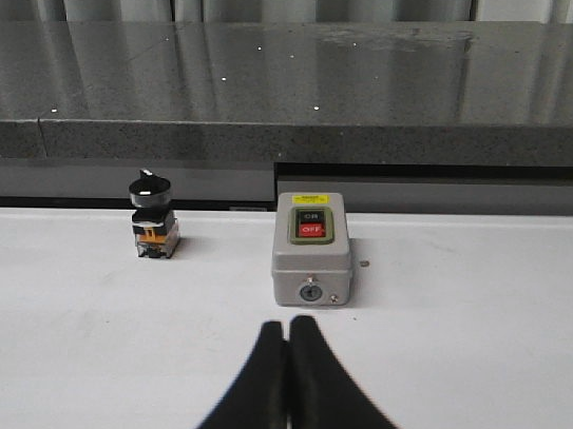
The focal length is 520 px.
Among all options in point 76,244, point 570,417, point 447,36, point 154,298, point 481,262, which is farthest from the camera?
point 447,36

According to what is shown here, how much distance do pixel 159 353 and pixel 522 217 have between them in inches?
14.49

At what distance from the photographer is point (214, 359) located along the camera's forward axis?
1.143ft

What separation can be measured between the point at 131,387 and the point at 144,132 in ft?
0.822

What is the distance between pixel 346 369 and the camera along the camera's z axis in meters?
0.340

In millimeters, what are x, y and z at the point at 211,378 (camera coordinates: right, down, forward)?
(-48, 105, 333)

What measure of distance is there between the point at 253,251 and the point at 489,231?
0.222 metres

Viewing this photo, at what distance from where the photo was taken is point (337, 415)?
7.5cm

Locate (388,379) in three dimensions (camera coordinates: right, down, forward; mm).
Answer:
(65, 105, 331)

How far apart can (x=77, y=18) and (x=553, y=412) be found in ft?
3.540

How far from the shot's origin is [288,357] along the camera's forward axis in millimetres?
93

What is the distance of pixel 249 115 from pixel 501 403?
12.83 inches

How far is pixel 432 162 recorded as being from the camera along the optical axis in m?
0.485

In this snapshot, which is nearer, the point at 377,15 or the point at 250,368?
the point at 250,368

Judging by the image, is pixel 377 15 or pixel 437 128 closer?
pixel 437 128

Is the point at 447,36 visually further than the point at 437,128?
Yes

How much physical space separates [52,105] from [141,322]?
27.5 cm

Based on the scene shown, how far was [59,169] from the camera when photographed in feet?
1.734

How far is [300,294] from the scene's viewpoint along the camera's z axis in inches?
15.22

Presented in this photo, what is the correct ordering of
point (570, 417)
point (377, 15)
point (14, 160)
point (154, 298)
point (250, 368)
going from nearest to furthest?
point (250, 368) < point (570, 417) < point (154, 298) < point (14, 160) < point (377, 15)

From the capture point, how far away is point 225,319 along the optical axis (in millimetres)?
384

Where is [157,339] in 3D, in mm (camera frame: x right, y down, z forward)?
(-90, 88, 365)

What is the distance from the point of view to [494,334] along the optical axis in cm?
36.7
